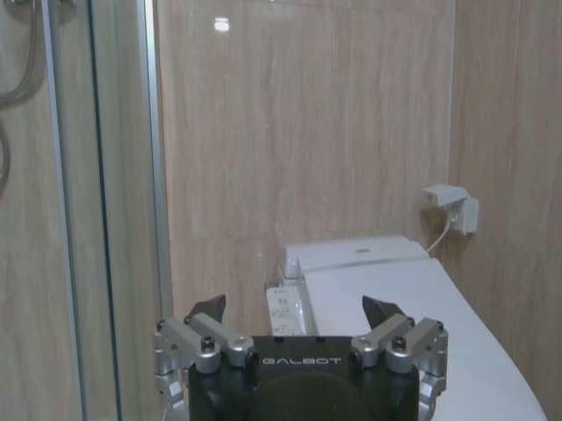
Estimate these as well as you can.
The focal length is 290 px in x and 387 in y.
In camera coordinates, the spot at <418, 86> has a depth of 108.3cm.
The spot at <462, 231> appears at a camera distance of 102.4cm.
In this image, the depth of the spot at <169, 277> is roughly 97.2cm.
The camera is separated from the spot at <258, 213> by 102.1cm.
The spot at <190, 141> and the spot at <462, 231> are 99.1cm apart.
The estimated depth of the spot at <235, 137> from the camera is 98.7cm.
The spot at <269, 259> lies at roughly 103.8cm from the camera.
